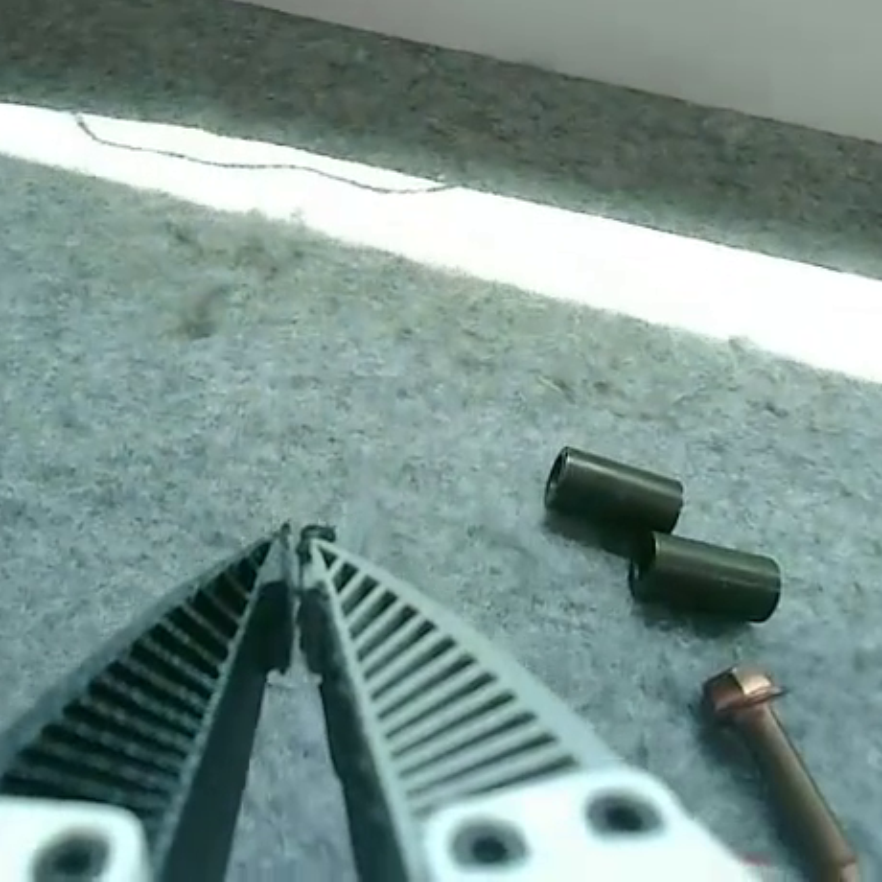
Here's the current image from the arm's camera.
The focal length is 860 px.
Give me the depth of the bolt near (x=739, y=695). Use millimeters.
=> 206 mm
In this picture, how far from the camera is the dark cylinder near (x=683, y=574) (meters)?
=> 0.226 m
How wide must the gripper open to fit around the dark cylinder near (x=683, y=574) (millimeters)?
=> 18 mm
